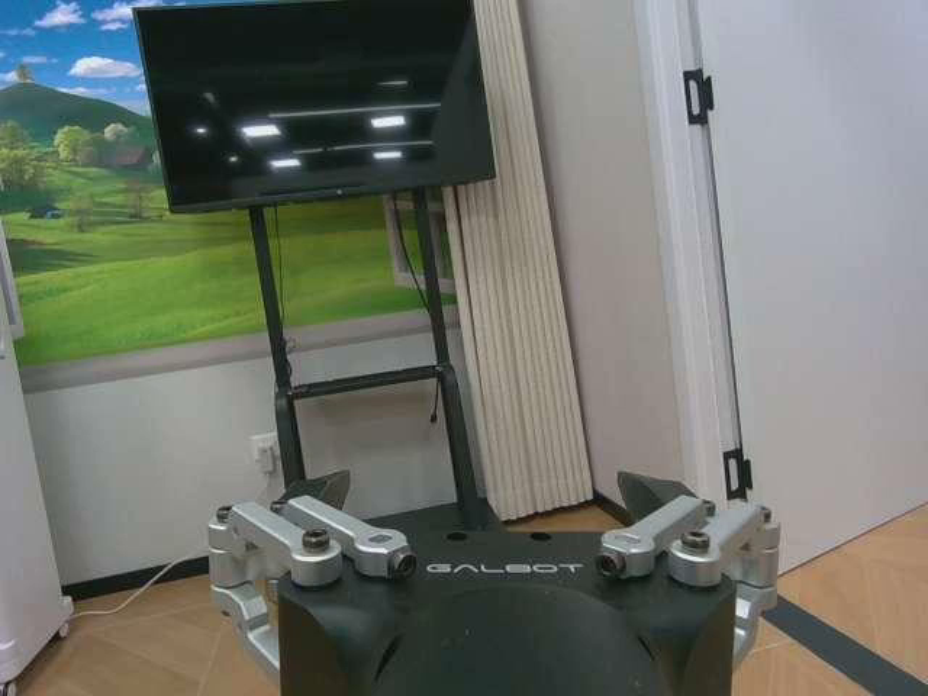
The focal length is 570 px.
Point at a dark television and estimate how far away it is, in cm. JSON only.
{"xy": [313, 94], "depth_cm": 164.6}
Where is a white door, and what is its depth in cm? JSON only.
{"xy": [821, 245], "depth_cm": 146.9}
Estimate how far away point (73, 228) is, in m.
1.76
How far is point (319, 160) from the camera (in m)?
1.66
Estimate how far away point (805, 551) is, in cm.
147.4
